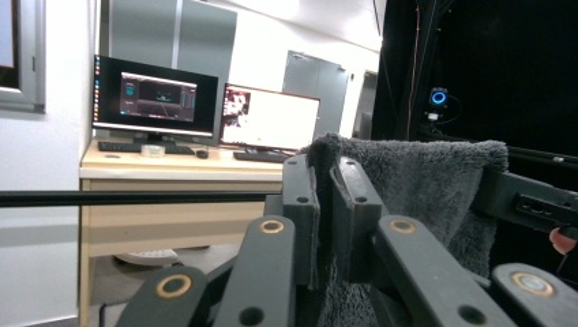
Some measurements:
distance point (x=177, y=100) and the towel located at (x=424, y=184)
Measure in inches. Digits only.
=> 64.6
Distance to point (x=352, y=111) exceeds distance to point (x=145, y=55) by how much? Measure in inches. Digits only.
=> 145.7
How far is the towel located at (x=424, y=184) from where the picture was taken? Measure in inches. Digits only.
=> 5.6
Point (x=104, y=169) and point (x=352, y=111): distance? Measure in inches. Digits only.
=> 186.9
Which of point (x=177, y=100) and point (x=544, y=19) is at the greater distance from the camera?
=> point (x=177, y=100)
